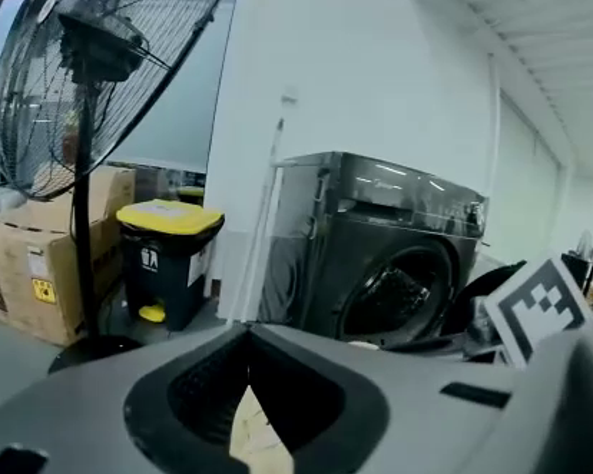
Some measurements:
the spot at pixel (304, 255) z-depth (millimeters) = 574
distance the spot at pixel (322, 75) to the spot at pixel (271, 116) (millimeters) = 409
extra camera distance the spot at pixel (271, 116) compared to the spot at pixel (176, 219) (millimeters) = 305
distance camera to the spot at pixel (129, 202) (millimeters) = 972
